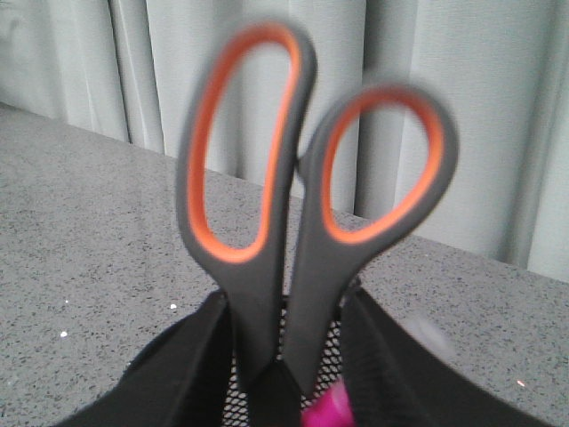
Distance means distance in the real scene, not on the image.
What is the Euclidean distance between point (292, 149) and point (156, 398)? Answer: Roughly 6.2 cm
What's the depth to point (284, 60)? Answer: Roughly 44.9 cm
Now find how far point (377, 352) is from point (510, 378). Answer: Roughly 21.5 cm
So how far is point (445, 234) from point (268, 121)? Answer: Roughly 22.6 cm
Say whether point (445, 234) sits closer to the lens than point (268, 121) does. Answer: Yep
Find out if point (377, 352) is farther than 4 cm from the camera Answer: Yep
How far into the scene is point (510, 378), counting from the camera? Answer: Roughly 25.4 cm
